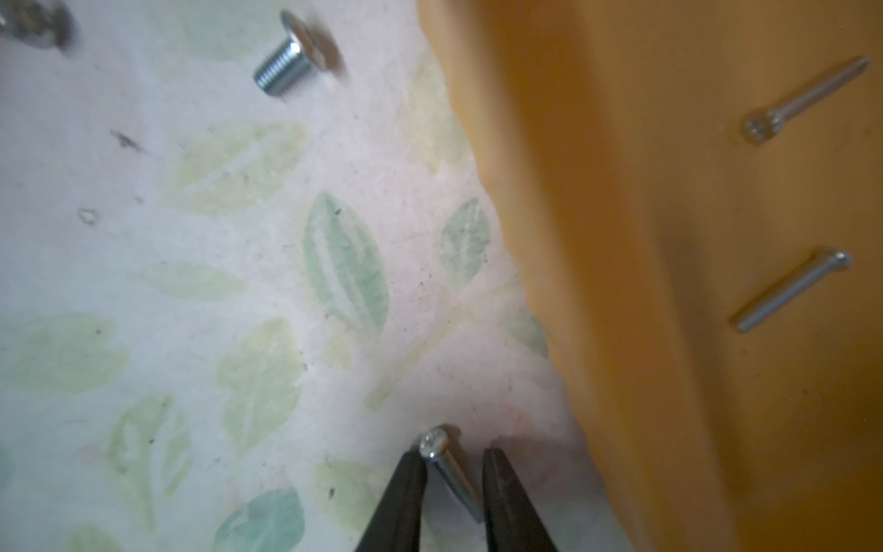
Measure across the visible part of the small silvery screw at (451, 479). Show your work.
Actual span ≈ 2.7 cm
Edge pixels: (427, 431), (466, 509)
Apparent span = √((466 − 427)² + (509 − 431)²) = 87 px
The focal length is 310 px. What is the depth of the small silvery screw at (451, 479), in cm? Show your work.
Distance from the camera = focal length × actual span ÷ apparent span = 310 × 2.7 ÷ 87 = 9.6 cm
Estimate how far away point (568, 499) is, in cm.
10.6
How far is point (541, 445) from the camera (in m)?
0.10
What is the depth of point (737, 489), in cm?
11.0
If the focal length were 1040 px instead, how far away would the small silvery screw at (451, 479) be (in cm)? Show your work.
Distance from the camera = focal length × actual span ÷ apparent span = 1040 × 2.7 ÷ 87 = 32.3 cm
